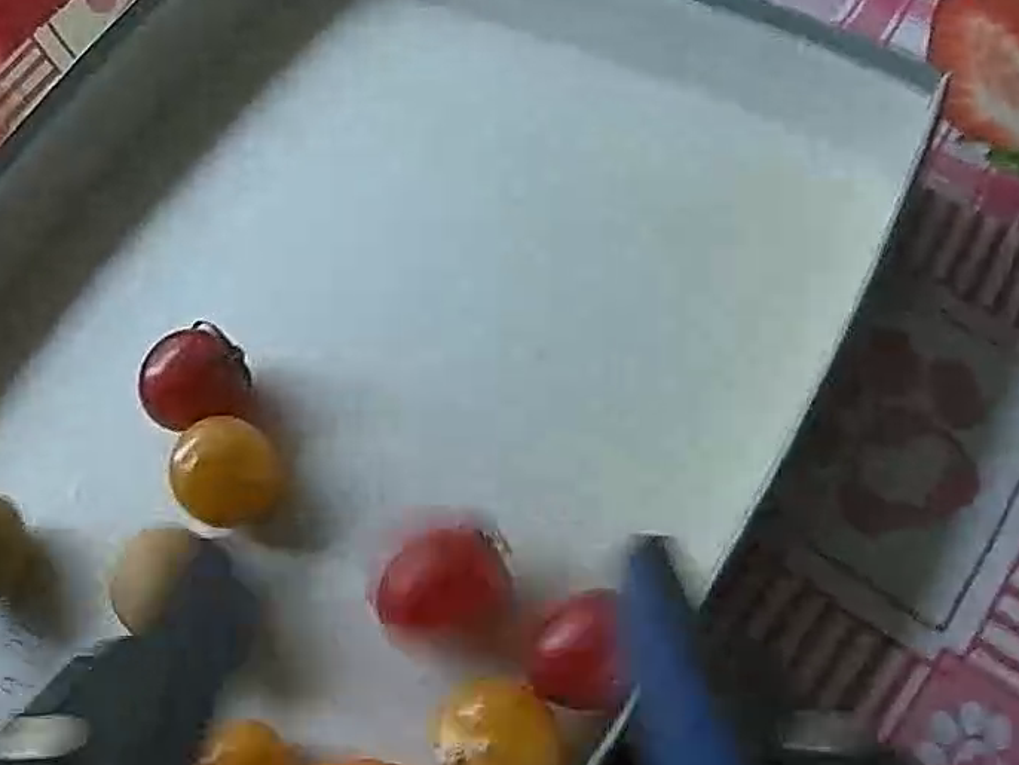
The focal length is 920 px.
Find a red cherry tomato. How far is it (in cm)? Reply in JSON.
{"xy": [190, 379], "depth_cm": 18.6}
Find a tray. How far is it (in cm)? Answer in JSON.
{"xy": [536, 225], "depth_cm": 21.0}
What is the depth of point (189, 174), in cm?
24.8
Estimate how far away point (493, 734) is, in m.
0.14
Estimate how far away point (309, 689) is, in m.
0.17
